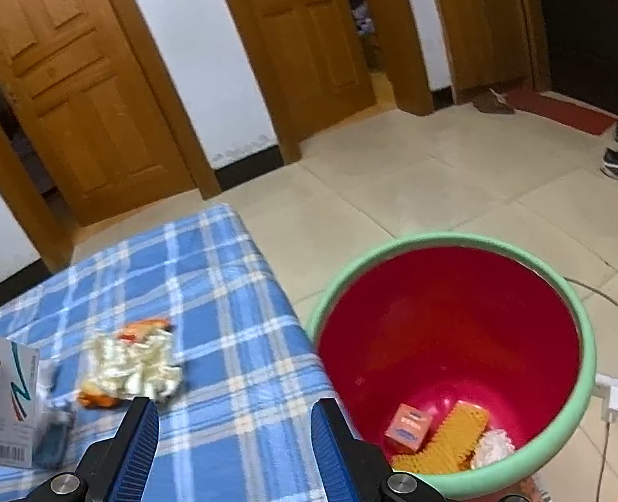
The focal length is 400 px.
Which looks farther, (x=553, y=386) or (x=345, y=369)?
(x=345, y=369)

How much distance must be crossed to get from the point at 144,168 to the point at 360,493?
2.161 meters

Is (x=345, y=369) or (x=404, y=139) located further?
(x=404, y=139)

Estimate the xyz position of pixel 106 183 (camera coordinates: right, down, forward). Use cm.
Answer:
(-110.9, -40.6, 200.0)

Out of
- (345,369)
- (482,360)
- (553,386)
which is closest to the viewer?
(553,386)

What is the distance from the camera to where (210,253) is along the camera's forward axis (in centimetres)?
42.6

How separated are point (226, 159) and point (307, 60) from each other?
0.803 metres

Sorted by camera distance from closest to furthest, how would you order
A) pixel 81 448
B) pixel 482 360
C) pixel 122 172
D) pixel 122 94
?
pixel 81 448 → pixel 482 360 → pixel 122 94 → pixel 122 172

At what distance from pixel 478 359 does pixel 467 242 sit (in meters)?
0.166

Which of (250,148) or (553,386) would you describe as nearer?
(553,386)

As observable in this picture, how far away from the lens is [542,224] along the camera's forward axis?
119.3cm

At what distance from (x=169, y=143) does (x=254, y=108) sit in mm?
485

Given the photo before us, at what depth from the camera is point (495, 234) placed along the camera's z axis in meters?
1.210

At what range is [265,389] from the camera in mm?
266

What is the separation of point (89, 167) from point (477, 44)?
239.5 cm

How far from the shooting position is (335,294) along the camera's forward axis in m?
0.361

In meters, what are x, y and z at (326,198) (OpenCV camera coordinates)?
(0.075, -0.217, 1.644)

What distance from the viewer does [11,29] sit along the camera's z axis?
1.404 m

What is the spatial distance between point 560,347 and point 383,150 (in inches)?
68.07

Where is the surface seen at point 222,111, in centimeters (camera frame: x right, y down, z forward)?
(-38.3, -66.7, 176.3)

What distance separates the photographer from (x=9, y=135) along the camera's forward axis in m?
1.909

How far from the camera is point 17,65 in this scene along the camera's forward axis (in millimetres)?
1526

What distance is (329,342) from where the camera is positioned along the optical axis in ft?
1.159
